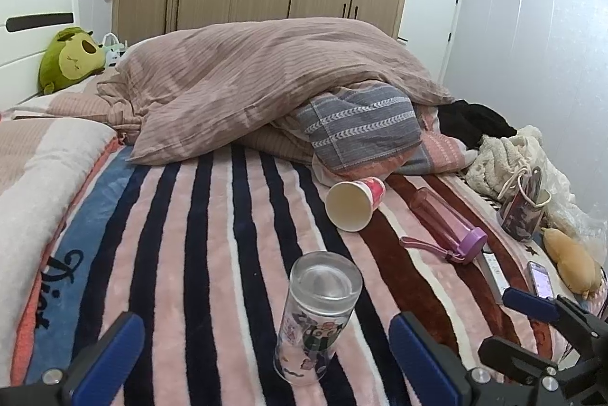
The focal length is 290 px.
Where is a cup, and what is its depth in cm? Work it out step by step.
Pixel: (351, 202)
Edge pixels: (352, 181), (361, 229)
Size in pixels = √((361 - 352)² + (229 - 181)²) = 49 px
Real size ≈ 7.8 cm
Depth = focal length · real size / size in pixels = 290 · 7.8 / 49 = 46.2 cm
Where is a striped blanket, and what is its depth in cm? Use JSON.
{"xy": [195, 244], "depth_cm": 40.7}
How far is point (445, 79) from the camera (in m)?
2.518
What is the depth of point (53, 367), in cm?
22.4
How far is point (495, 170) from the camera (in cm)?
65.8
